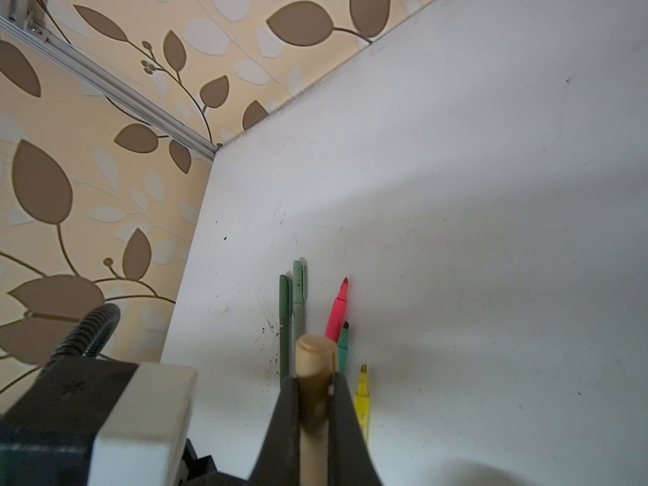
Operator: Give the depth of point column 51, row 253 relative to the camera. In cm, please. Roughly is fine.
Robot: 49 cm
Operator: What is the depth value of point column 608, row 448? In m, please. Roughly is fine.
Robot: 0.18 m
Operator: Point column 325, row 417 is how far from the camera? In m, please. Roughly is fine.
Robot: 0.09 m
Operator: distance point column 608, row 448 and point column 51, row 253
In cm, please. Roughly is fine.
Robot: 76 cm
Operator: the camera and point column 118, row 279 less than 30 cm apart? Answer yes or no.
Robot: No
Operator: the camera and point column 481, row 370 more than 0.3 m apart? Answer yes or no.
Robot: No
